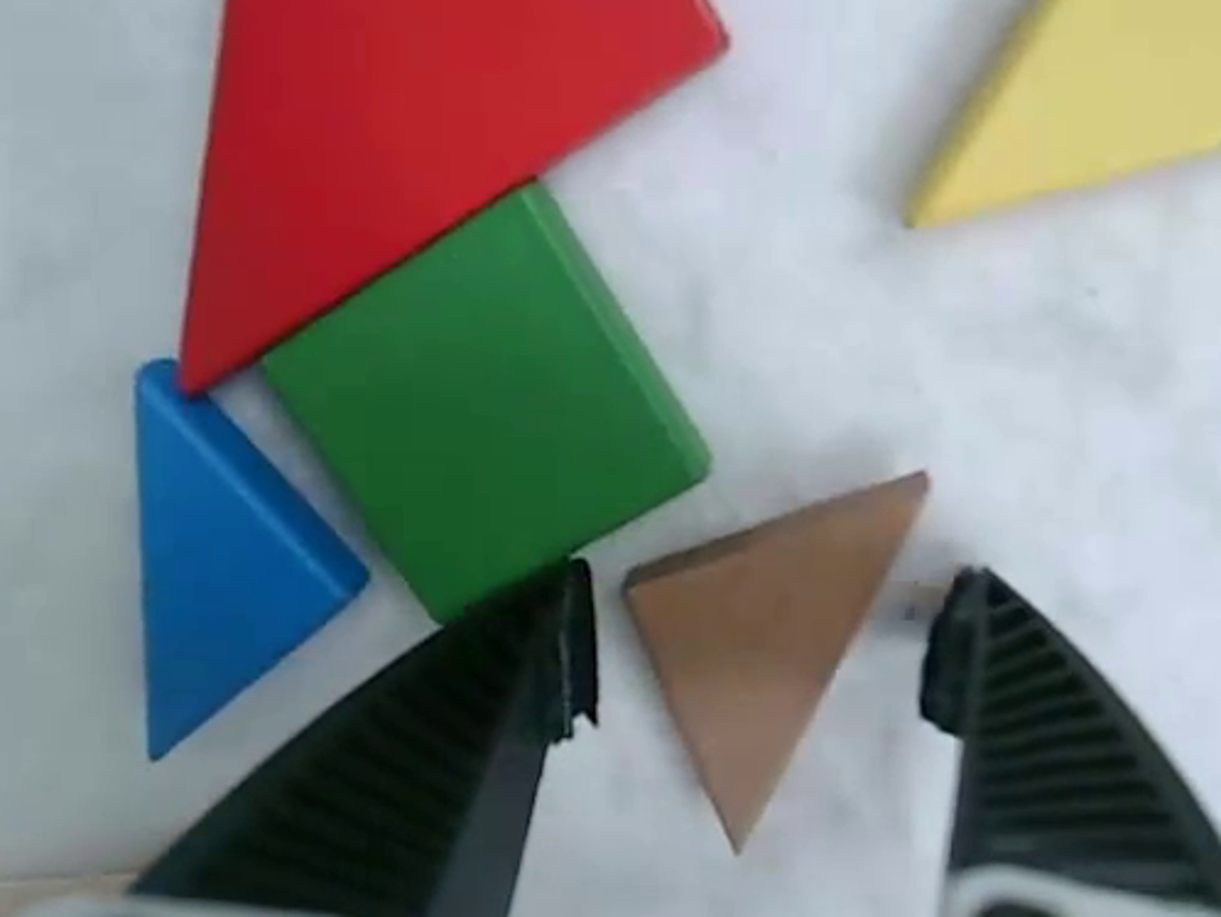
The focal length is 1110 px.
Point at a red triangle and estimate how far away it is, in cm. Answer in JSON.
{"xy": [420, 57], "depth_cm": 11.4}
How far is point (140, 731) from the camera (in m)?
0.15
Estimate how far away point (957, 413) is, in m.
0.12
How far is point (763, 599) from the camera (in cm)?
12.3
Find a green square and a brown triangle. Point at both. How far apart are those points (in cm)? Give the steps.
Green square: pixel (484, 398), depth ≈ 12.2 cm
Brown triangle: pixel (766, 619), depth ≈ 12.4 cm
Offset across the image ≈ 4.0 cm
Depth offset = 12.4 − 12.2 = 0.2 cm
Straight-line distance = √(offset across the image² + depth offset²) = √(4.0² + 0.2²) = 4.0 cm
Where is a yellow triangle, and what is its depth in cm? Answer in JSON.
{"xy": [1207, 33], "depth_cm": 10.3}
